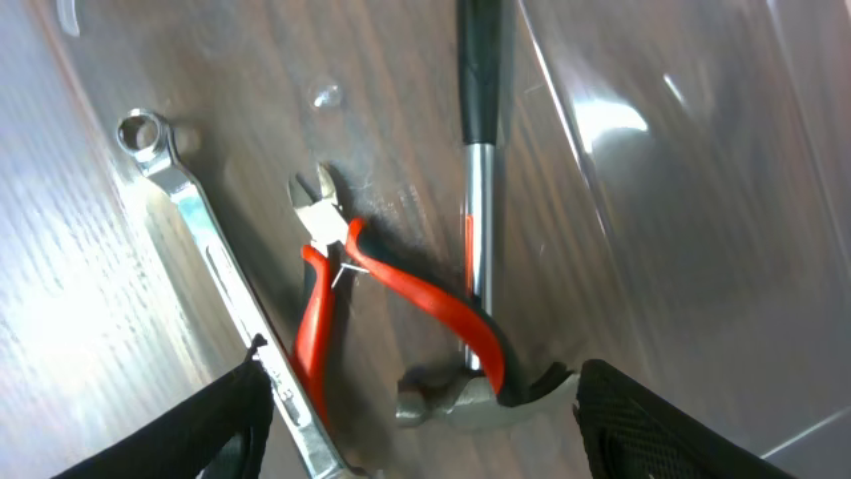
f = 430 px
Image-frame vertical shift to point the jaws at the slim wrench seen at (154,153): up
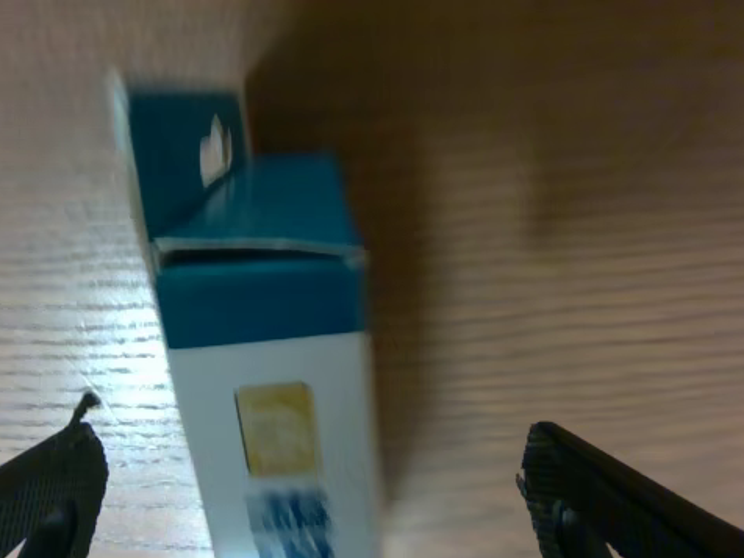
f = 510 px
Image-frame vertical shift to point the jaws at the blue-and-white box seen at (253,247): up
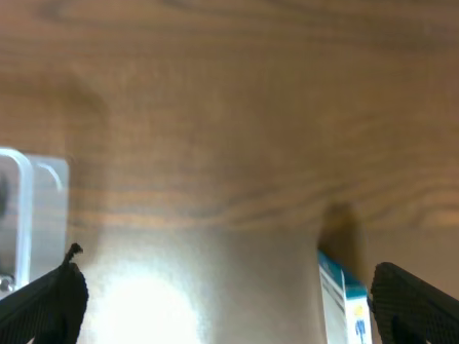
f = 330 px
Image-frame vertical shift to point the jaws at the blue-and-white box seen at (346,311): down
